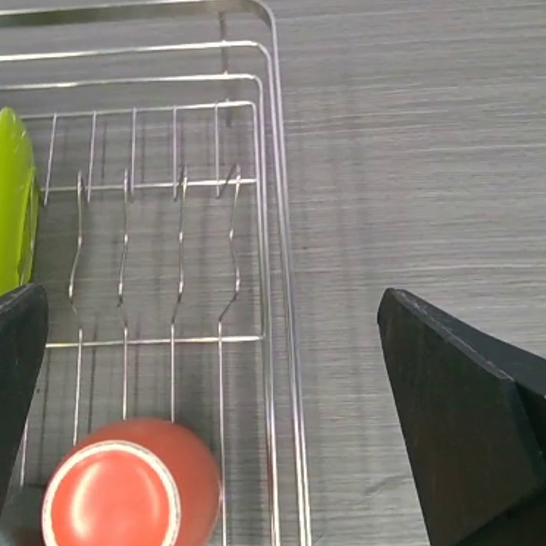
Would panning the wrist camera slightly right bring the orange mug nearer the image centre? no
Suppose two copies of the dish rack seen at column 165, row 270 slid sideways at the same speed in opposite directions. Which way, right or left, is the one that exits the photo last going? right
